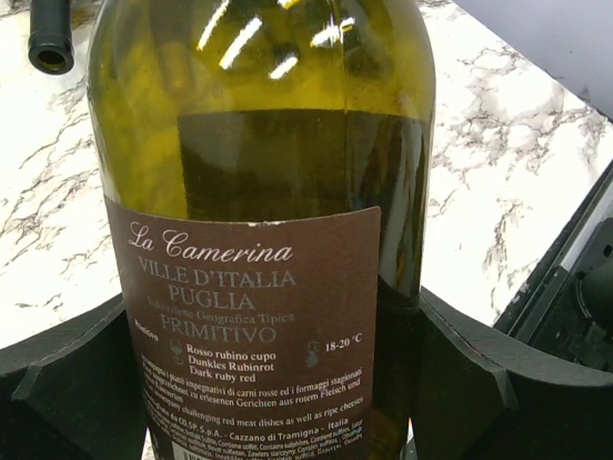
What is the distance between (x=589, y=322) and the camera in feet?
1.175

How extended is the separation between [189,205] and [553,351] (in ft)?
1.191

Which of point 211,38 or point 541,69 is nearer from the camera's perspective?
point 211,38

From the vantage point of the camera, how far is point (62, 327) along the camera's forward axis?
9.7 cm

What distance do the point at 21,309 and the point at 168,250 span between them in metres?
0.268

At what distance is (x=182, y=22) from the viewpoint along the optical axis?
0.067 metres

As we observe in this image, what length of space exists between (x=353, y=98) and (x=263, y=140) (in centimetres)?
1.7

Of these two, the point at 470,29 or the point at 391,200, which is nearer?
the point at 391,200

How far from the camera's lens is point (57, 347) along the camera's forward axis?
85 mm

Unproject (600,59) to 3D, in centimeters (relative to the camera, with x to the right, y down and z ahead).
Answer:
(36.0, -20.9, 53.2)

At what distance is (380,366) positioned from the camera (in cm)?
9.0

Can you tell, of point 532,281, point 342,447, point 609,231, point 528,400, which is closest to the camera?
point 528,400

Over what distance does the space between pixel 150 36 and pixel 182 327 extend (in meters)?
0.049

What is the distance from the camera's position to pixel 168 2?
6.8 centimetres

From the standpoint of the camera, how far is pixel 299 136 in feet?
0.226

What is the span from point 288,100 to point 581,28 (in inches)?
23.99

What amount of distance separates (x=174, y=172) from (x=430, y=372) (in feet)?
0.254

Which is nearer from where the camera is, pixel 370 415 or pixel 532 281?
pixel 370 415

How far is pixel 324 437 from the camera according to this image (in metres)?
0.085

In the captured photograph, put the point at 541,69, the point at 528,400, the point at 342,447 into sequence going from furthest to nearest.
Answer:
the point at 541,69, the point at 342,447, the point at 528,400

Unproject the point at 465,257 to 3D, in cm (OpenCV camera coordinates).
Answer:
(13.8, 2.4, 37.8)

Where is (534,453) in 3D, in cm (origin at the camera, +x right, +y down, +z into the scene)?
(3.3, 3.2, 6.2)

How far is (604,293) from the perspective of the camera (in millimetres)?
343
